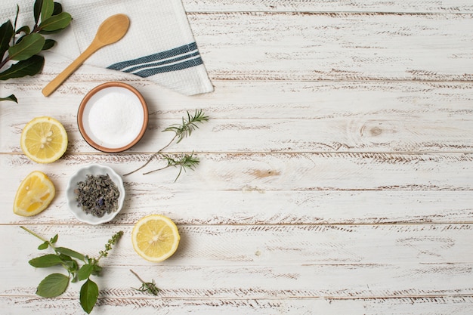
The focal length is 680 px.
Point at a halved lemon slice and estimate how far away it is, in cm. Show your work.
Pixel: (44, 140)
Opposite edges: (20, 141), (66, 138)
Apparent span = √((66 − 20)² + (141 − 138)²) = 46 px
Physical span ≈ 6.1 cm
Depth = focal length × physical span / apparent span = 680 × 6.1 / 46 = 90.2 cm
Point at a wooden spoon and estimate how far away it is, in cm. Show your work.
Pixel: (99, 41)
Opposite edges: (43, 94), (126, 16)
Apparent span = √((126 − 43)² + (94 − 16)²) = 114 px
Physical span ≈ 15.3 cm
Depth = focal length × physical span / apparent span = 680 × 15.3 / 114 = 91.3 cm
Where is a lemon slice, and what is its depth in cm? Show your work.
Pixel: (155, 237)
Opposite edges: (131, 232), (178, 244)
Apparent span = √((178 − 131)² + (244 − 232)²) = 49 px
Physical span ≈ 6.3 cm
Depth = focal length × physical span / apparent span = 680 × 6.3 / 49 = 87.4 cm
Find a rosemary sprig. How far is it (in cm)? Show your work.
Pixel: (177, 137)
Opposite edges: (146, 174), (202, 112)
Apparent span = √((202 − 146)² + (174 − 112)²) = 84 px
Physical span ≈ 11.3 cm
Depth = focal length × physical span / apparent span = 680 × 11.3 / 84 = 91.5 cm
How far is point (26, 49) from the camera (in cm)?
88.1
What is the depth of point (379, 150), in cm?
93.4
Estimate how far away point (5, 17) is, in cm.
90.9
